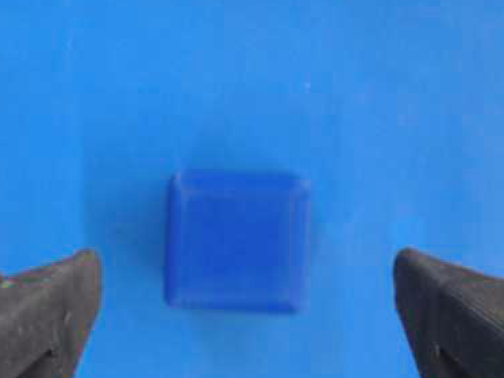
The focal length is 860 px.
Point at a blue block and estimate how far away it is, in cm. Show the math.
Location: (238, 224)
Opposite edges: (168, 238), (307, 243)
Span in the image = √((307 - 168)² + (243 - 238)²) = 139 px
Actual span ≈ 3.9 cm
Depth = focal length · actual span / span in the image = 860 · 3.9 / 139 = 24.1 cm
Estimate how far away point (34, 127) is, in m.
0.277
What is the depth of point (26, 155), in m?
0.278
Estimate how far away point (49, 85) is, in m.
0.275
